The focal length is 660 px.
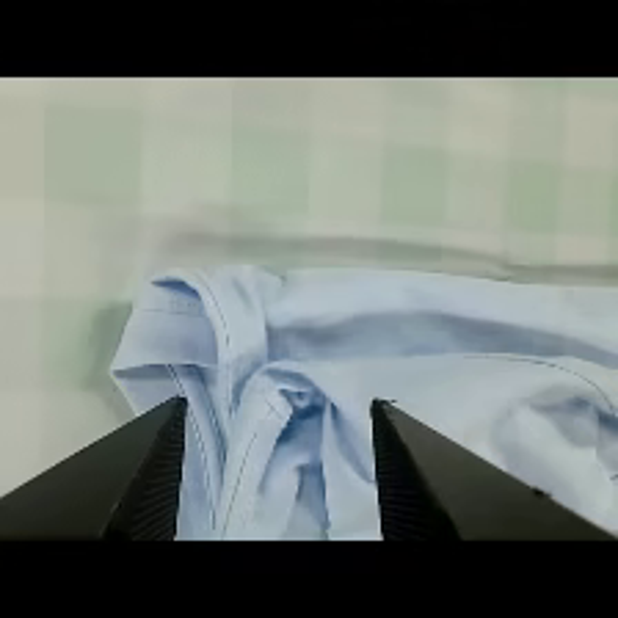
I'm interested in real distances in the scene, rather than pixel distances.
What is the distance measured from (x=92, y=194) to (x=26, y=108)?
0.040 metres

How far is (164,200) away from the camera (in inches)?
11.17

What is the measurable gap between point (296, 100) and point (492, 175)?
0.116 meters

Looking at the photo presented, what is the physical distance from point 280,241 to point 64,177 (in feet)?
0.319

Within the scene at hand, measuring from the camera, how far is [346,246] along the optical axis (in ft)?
1.050

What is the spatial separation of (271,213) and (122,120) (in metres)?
0.076

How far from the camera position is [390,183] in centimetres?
32.6

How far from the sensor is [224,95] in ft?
0.950

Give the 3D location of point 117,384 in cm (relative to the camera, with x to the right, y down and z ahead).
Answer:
(-7.2, 2.8, 28.0)

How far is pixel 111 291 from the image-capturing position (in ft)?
0.915

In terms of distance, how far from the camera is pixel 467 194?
34.5 centimetres

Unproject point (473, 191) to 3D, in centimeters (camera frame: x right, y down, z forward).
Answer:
(9.7, -6.7, 34.6)

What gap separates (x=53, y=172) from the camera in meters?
0.265

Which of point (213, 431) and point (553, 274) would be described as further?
point (553, 274)

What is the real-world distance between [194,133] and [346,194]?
3.06 inches

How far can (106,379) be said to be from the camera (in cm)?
28.2

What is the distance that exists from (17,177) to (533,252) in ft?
0.866

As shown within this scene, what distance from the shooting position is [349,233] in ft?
1.050

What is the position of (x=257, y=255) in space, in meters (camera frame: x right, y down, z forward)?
(-0.014, -0.029, 0.303)

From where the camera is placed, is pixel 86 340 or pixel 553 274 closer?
pixel 86 340
